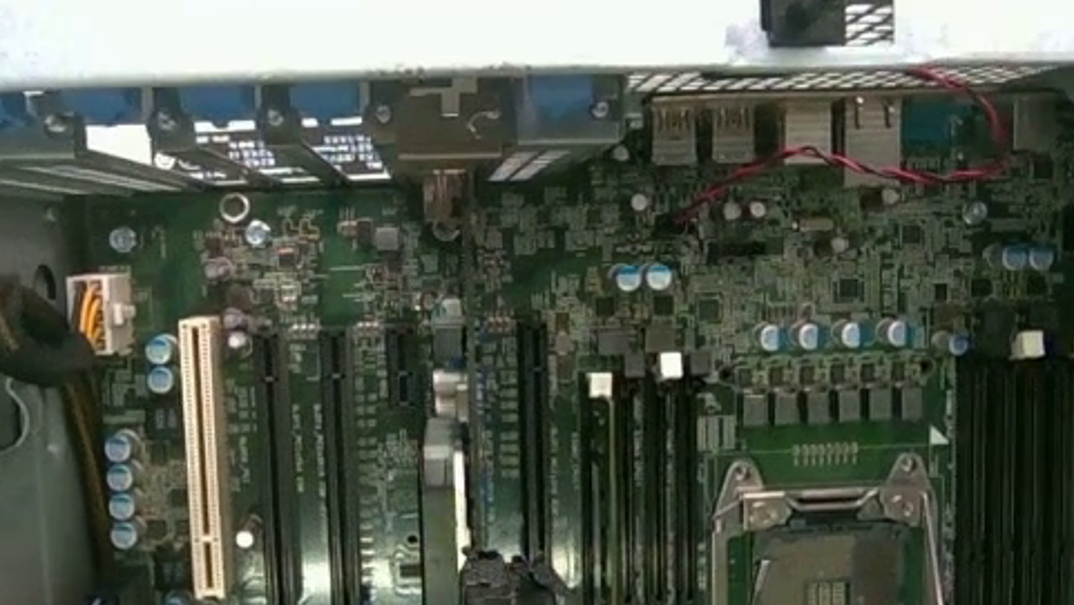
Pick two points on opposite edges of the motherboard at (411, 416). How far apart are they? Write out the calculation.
Actual size ≈ 28.0 cm
Opposite edges: (105, 422), (977, 407)
Size in the image = √((977 − 105)² + (422 − 407)²) = 872 px
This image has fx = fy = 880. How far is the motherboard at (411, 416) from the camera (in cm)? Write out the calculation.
Distance = focal length × actual size / size in the image = 880 × 28.0 / 872 = 28.3 cm
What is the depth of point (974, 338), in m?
0.28
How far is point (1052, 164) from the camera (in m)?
0.28
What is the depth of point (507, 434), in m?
0.28
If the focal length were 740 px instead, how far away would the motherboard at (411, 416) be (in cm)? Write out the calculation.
Distance = focal length × actual size / size in the image = 740 × 28.0 / 872 = 23.8 cm
